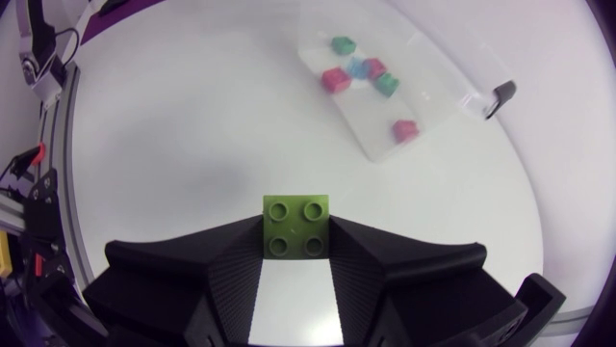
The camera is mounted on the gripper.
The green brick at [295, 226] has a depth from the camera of 10 centimeters.
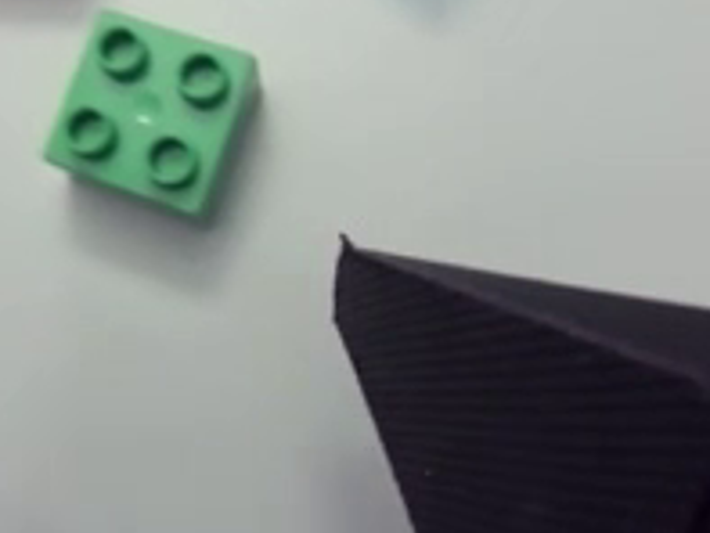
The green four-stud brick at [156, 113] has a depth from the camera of 15 centimeters.
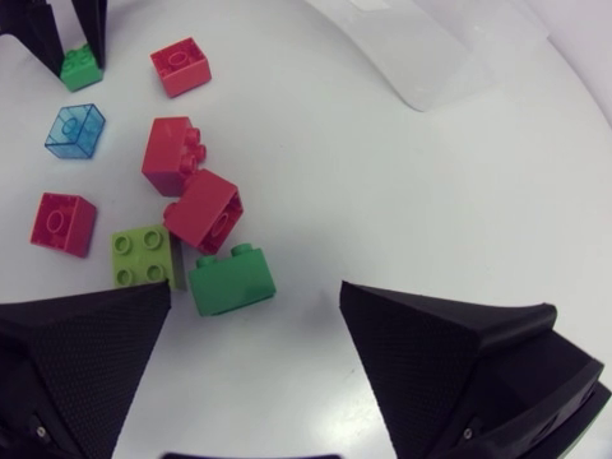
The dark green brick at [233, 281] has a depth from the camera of 11 centimeters.
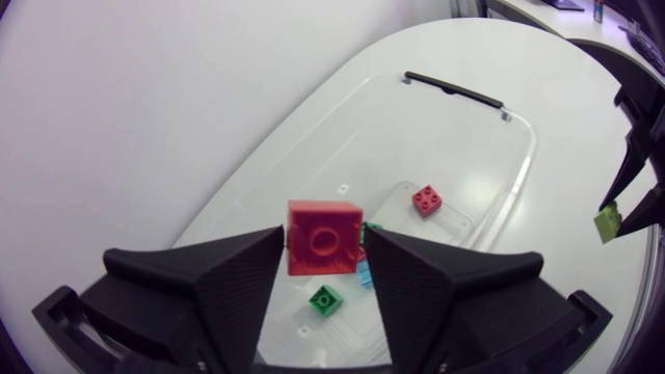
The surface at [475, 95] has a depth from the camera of 16 centimeters.
